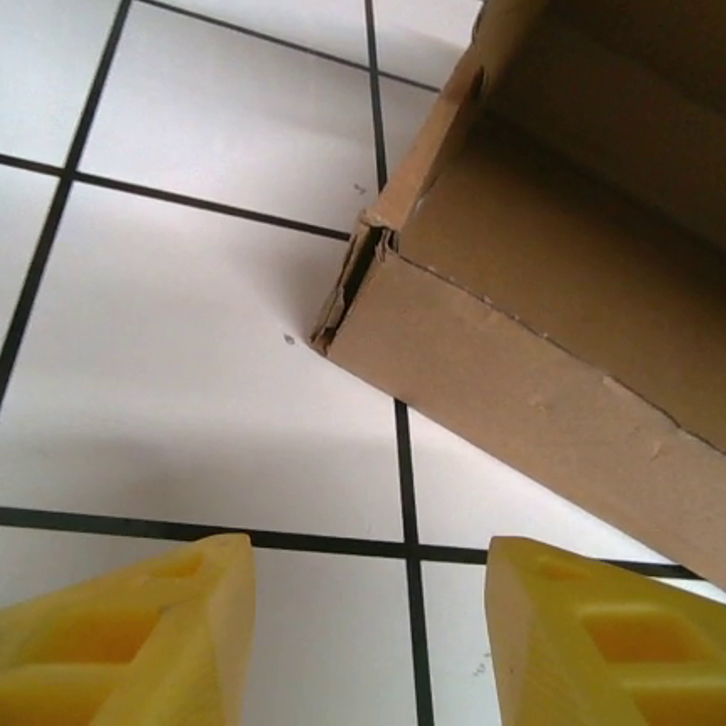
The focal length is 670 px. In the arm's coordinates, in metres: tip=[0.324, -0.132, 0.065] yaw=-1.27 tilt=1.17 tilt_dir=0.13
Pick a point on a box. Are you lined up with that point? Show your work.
Box: at (622, 268)
Going straight down, the gripper lands at: (264, 657)
Gap right in the picture ≈ 0.119 m
Gap up in the picture ≈ 0.137 m
Picture right, in the arm's axes = (cos(yaw), sin(yaw)) = (cos(-1.27), sin(-1.27)) = (0.296, -0.955)
Picture up, in the arm's axes = (-sin(yaw), cos(yaw)) = (0.955, 0.296)
Move = gap right * picture right + gap up * picture up = 0.119 * (0.296, -0.955) + 0.137 * (0.955, 0.296) = (0.166, -0.073) m
New position = tip + move = (0.324, -0.132) + (0.166, -0.073) = (0.490, -0.205) m
Distance to move = sqrt(0.166^2 + (-0.073)^2) = 0.181 m
Lined up (within 0.02 m)? 0.181 >= 0.02, so no
